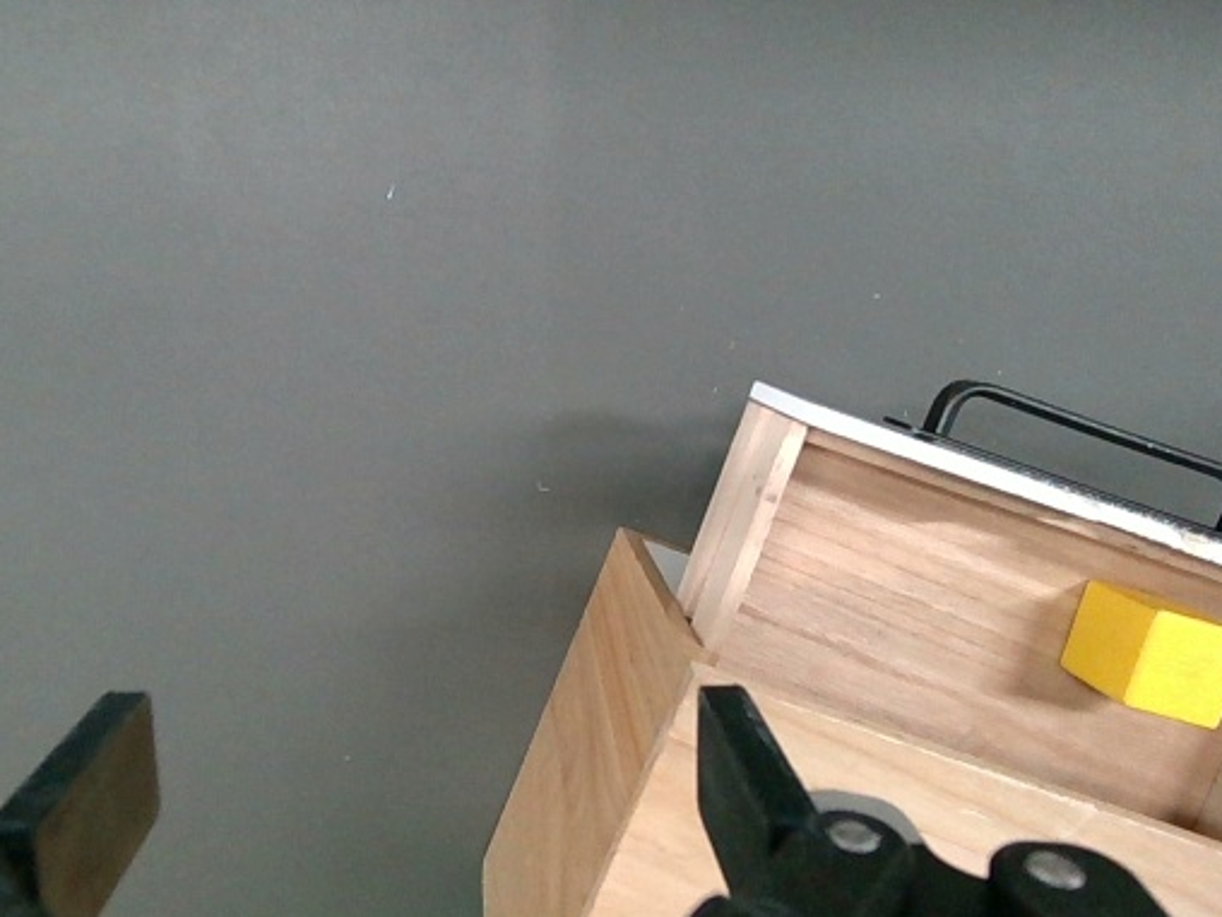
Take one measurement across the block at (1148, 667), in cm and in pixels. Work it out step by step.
Physical span ≈ 5.2 cm
Opposite edges: (1136, 705), (1171, 605)
Span in pixels = sqrt((1171 - 1136)^2 + (705 - 605)^2) = 106 px
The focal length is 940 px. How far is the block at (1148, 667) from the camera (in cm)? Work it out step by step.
Distance from the camera = focal length * physical span / span in pixels = 940 * 5.2 / 106 = 46.1 cm
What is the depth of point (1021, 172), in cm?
56.5
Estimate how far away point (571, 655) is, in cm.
60.6
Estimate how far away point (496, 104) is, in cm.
55.5
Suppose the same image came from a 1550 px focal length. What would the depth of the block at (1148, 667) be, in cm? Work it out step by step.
Distance from the camera = focal length * physical span / span in pixels = 1550 * 5.2 / 106 = 76.0 cm
